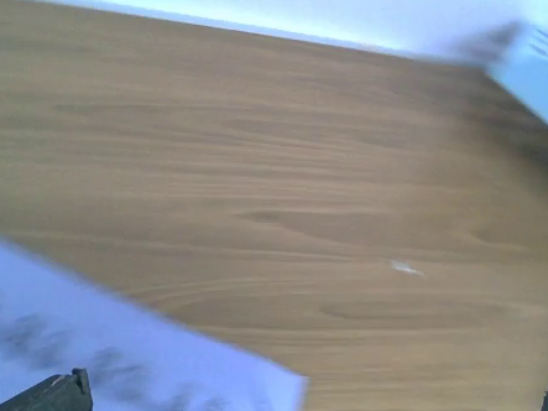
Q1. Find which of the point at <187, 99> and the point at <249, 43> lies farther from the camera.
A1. The point at <249, 43>.

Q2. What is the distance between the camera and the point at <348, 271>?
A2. Approximately 33.7 centimeters.

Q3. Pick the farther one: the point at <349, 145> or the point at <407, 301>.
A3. The point at <349, 145>.

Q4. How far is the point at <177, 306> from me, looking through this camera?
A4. Approximately 29.4 centimeters.

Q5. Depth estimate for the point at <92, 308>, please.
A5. Approximately 28.1 centimeters.

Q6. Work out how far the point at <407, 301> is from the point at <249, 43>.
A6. Approximately 28.2 centimeters.

